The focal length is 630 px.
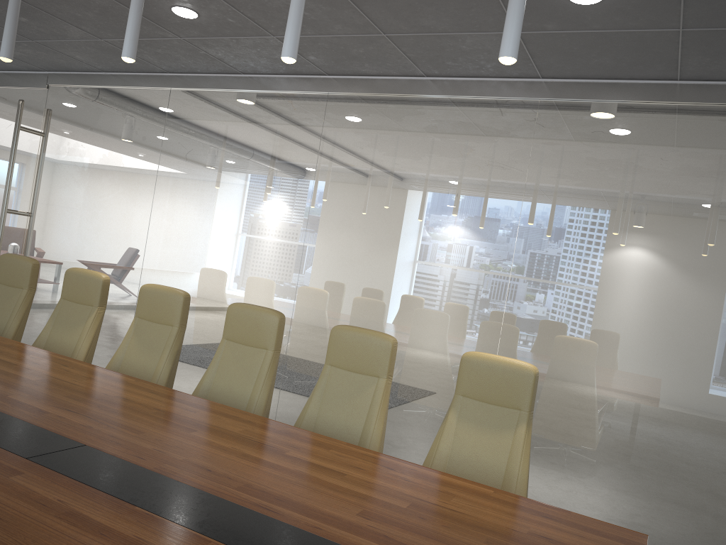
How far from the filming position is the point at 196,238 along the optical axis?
21.6 ft

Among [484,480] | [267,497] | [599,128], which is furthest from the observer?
[599,128]

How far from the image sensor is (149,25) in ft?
17.6

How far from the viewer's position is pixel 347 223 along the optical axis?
5.82 meters

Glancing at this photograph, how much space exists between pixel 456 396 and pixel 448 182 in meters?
2.41

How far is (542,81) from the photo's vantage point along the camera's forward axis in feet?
16.7

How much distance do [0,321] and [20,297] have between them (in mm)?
251

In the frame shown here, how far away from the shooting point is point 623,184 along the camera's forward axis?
4.81 m

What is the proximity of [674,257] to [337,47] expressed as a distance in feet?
10.1

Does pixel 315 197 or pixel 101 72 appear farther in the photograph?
pixel 101 72

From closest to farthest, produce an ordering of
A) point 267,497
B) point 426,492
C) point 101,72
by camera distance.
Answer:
point 267,497 < point 426,492 < point 101,72

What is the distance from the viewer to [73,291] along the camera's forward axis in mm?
4802

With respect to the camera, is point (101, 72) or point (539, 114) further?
point (101, 72)

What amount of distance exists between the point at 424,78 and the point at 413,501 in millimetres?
4057

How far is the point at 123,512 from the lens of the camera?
1.96 meters

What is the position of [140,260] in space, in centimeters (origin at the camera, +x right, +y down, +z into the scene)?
(-245, -14, 692)

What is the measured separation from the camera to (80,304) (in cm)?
477

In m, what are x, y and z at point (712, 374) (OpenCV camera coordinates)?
(2.48, 0.72, 4.47)

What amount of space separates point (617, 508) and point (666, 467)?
1.56ft

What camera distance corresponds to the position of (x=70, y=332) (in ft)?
15.4

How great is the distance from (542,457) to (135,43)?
4.06 metres

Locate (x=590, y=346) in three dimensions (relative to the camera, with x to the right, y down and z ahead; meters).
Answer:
(1.75, 0.57, 4.84)

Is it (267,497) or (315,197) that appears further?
(315,197)
